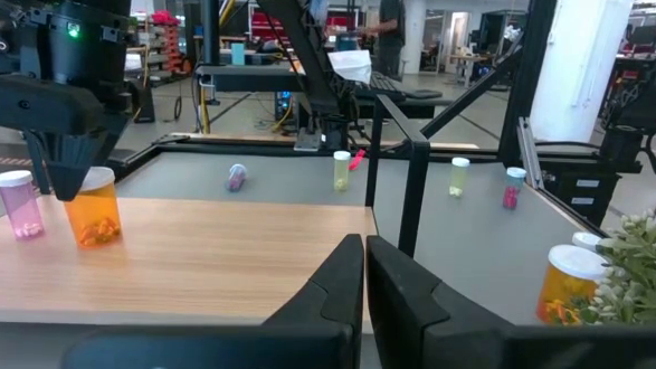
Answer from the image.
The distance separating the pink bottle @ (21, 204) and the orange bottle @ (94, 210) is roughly 7.4 centimeters.
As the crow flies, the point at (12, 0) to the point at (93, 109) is 8.3 centimeters.
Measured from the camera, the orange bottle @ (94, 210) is 34.4 centimeters away.
